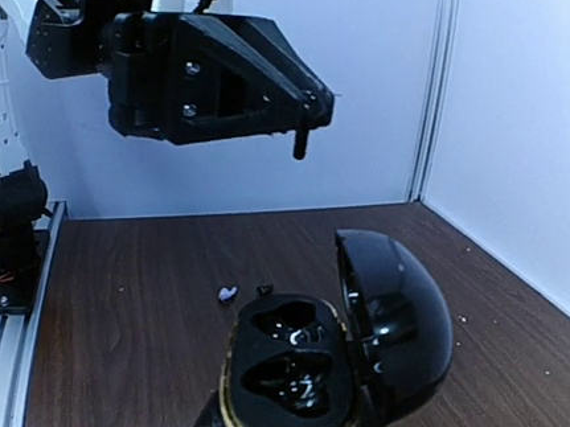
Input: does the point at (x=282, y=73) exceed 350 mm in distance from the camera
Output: No
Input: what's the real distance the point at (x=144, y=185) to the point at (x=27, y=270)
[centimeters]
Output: Best guess: 28.9 cm.
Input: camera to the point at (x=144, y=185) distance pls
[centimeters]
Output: It's 76.8 cm away.
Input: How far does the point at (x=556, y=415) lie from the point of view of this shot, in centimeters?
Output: Around 40.1 cm.
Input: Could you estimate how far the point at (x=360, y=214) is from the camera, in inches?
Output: 33.0 in.
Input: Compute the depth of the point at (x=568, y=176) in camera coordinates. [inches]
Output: Roughly 23.5 in.
